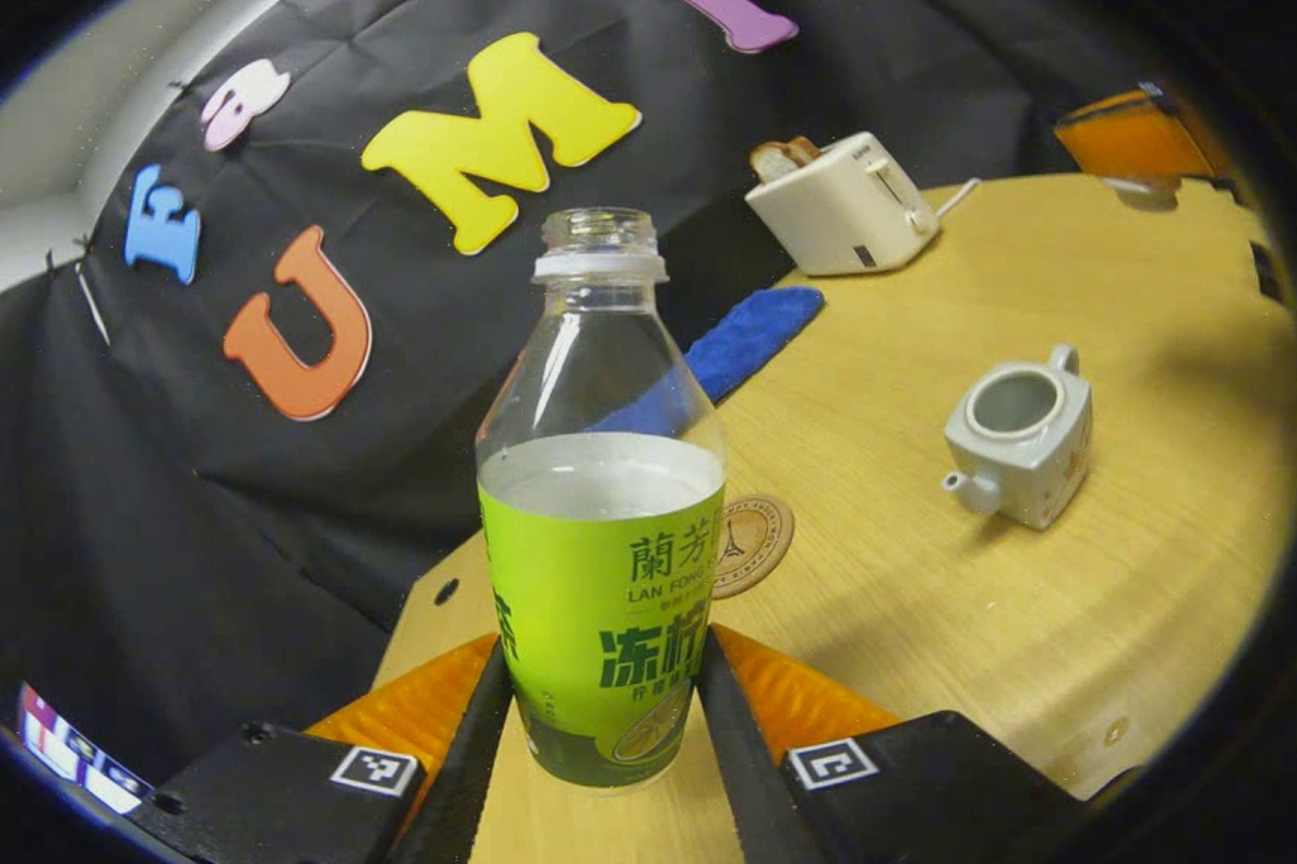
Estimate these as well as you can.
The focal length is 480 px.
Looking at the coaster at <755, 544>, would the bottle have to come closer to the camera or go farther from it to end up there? Farther.
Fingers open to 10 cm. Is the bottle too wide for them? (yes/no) No.
